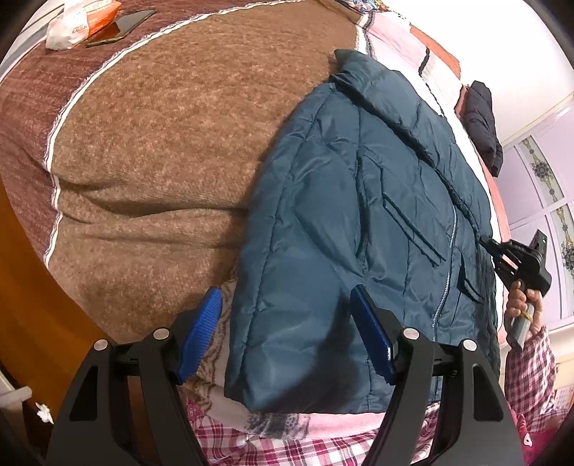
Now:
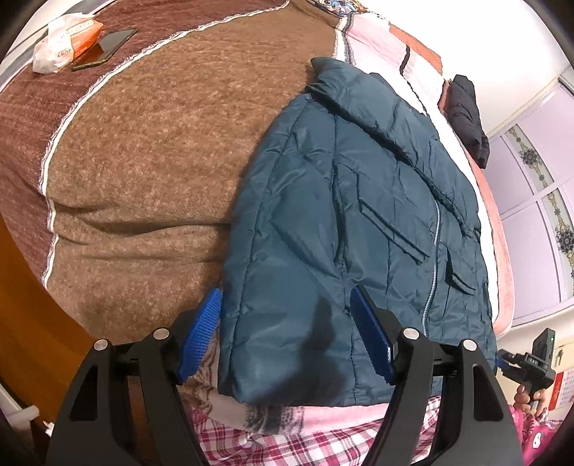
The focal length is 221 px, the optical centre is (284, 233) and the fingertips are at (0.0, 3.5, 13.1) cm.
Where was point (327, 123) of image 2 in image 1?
[351, 113]
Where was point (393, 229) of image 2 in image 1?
[414, 228]
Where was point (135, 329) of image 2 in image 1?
[135, 316]
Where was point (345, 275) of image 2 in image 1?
[366, 273]
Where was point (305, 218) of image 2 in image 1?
[330, 208]
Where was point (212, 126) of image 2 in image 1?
[231, 107]
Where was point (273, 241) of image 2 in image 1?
[295, 230]
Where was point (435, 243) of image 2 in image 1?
[451, 247]
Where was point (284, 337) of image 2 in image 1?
[305, 338]
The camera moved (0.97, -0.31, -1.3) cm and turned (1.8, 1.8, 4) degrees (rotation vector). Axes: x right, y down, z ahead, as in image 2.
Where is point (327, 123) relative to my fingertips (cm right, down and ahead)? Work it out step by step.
Match in image 1: (351, 113)
Lens distortion: too large to triangulate
Depth ≈ 23.7 cm
Right of the camera ≈ 5.1 cm
Down from the camera ≈ -13.3 cm
Offset = (right, down, depth) - fingertips = (5.1, -13.3, 23.7) - (0.0, 3.5, 13.1) = (5.1, -16.8, 10.6) cm
Would the fingertips close on that exact spot? no
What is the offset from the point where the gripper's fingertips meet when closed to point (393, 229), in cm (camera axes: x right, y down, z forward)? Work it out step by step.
Match in image 1: (414, 228)
Lens distortion: too large to triangulate
Depth ≈ 21.8 cm
Right of the camera ≈ 11.8 cm
Down from the camera ≈ -0.5 cm
Offset = (right, down, depth) - fingertips = (11.8, -0.5, 21.8) - (0.0, 3.5, 13.1) = (11.8, -4.0, 8.7) cm
Would the fingertips close on that exact spot? no
